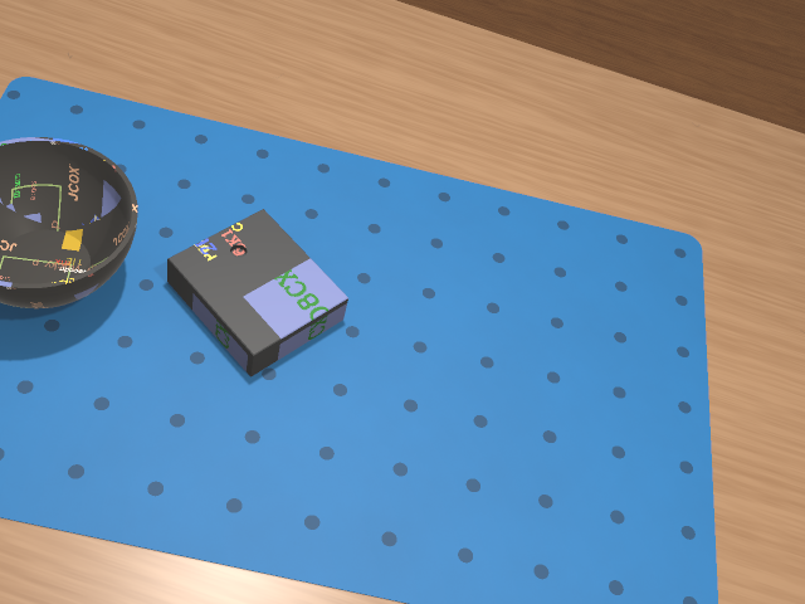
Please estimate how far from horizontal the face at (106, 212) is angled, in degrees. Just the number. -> 60
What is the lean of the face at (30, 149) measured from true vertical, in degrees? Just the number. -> 6
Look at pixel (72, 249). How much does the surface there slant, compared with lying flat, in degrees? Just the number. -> 0
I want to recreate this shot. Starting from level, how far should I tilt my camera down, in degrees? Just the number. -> 53
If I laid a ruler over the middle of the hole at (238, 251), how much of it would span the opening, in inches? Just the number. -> 0.4
